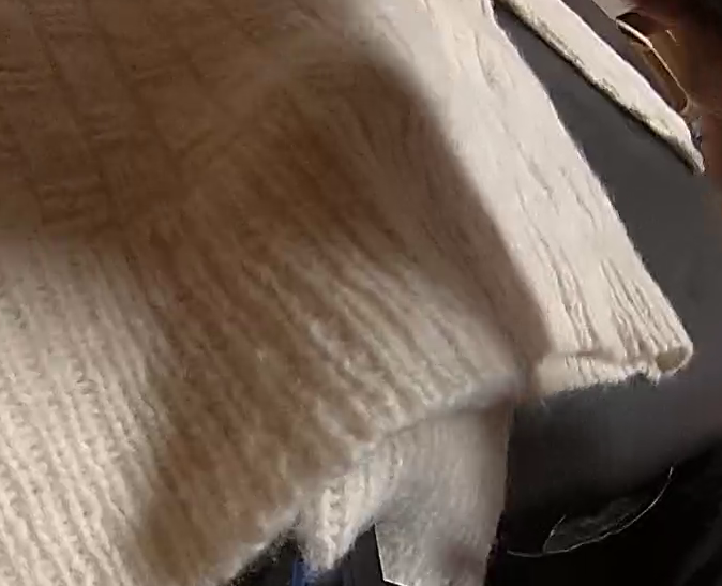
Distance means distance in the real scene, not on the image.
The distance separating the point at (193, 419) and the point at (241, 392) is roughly 0.4 inches.
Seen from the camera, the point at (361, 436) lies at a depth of 4.3 inches.
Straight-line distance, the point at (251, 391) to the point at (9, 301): 1.8 inches.
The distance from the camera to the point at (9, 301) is 4.0 inches.
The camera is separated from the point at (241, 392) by 4.4 inches.
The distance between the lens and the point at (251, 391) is 4.4 inches.
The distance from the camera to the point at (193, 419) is 4.3 inches.
